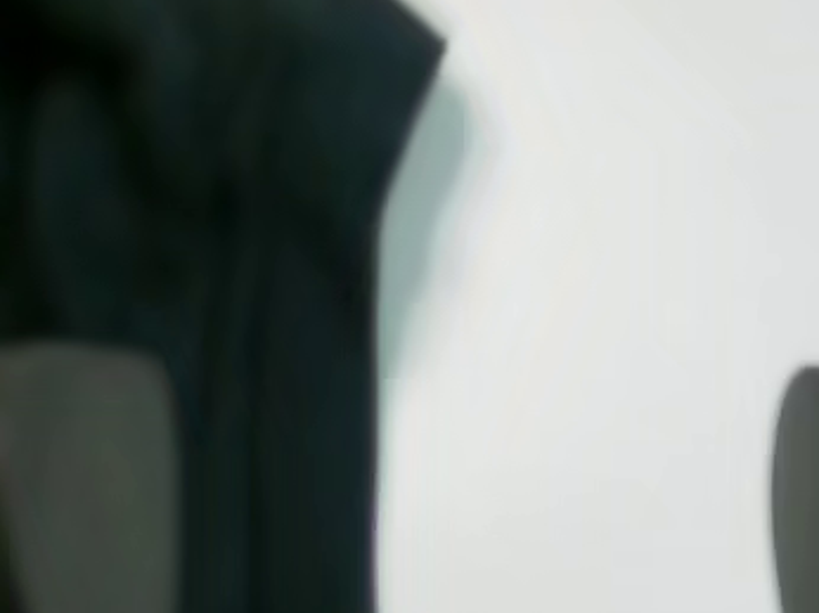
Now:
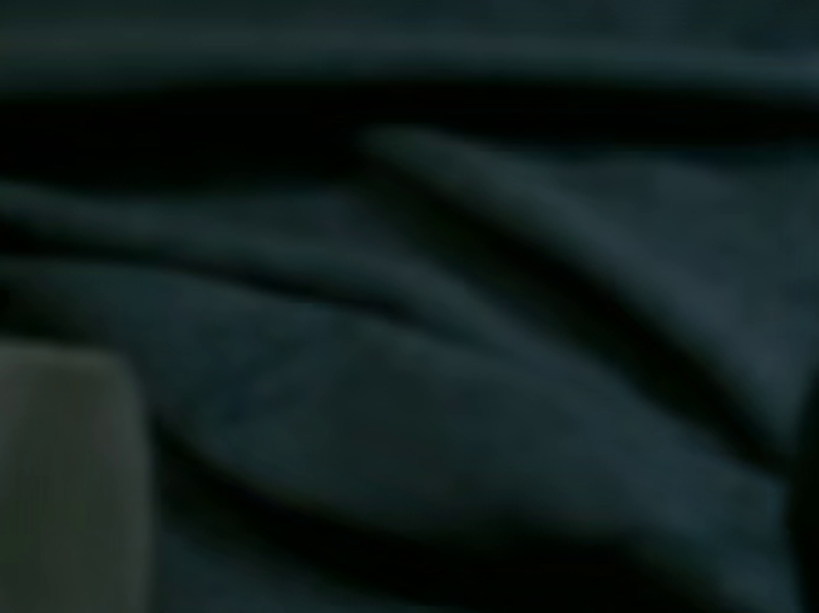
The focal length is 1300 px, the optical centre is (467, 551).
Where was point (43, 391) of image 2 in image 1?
on the gripper
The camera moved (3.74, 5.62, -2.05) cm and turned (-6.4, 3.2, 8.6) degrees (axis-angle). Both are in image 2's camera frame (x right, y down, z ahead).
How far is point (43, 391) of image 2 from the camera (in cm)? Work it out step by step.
Same point in image 1: it moves with the camera, so can't triangulate
Depth ≈ 8.7 cm
